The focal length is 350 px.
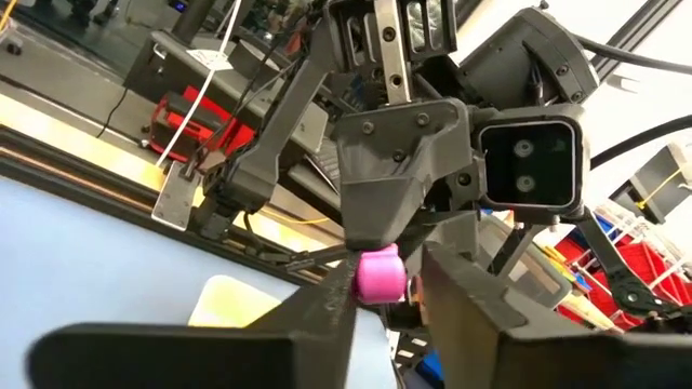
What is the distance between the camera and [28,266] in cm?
34.5

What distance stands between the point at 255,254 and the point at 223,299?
0.474 feet

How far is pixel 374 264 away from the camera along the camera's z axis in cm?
10.4

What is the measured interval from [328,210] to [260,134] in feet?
1.482

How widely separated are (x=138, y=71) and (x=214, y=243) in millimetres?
2632

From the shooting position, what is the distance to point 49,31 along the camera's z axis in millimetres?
2506

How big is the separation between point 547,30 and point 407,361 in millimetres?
790

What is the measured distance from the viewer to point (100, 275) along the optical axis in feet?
1.270

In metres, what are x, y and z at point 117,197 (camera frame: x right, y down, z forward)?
(-0.321, -0.001, 0.480)

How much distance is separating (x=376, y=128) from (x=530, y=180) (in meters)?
0.086

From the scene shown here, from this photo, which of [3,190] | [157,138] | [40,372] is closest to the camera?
[40,372]

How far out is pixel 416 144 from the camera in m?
0.153

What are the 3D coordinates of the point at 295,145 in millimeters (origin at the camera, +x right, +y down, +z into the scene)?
(-132, -130, 867)

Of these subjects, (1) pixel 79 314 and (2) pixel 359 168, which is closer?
(2) pixel 359 168

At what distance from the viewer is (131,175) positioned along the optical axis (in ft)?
1.813

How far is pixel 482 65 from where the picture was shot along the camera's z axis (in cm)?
22.2

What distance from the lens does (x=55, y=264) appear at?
1.194 feet

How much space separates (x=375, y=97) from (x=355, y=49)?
0.027m

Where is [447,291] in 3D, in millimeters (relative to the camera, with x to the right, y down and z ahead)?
(22, 21, 80)

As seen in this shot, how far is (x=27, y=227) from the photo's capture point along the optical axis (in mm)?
375

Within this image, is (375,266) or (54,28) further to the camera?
(54,28)

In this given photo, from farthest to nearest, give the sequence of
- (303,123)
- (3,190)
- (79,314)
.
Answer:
(303,123) → (3,190) → (79,314)

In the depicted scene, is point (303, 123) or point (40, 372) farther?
point (303, 123)
